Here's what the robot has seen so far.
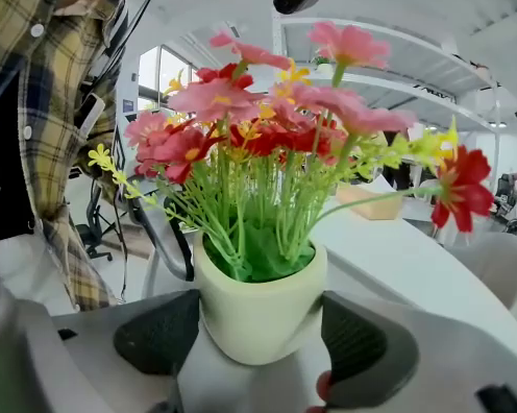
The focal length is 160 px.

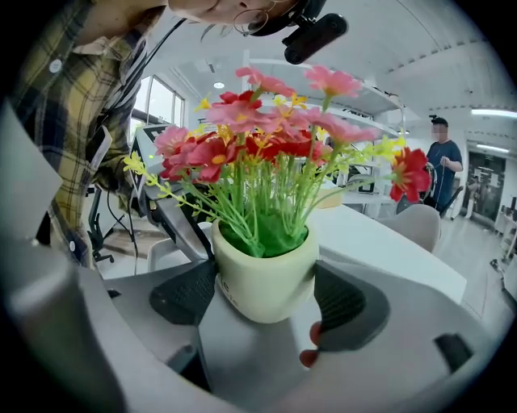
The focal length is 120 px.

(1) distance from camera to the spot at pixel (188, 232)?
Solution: 11.6 cm
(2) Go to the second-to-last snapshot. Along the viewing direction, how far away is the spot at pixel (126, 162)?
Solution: 11.0 cm
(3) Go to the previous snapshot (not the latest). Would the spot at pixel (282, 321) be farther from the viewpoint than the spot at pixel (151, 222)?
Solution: Nope
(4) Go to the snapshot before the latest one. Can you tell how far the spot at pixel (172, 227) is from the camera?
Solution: 13.2 cm
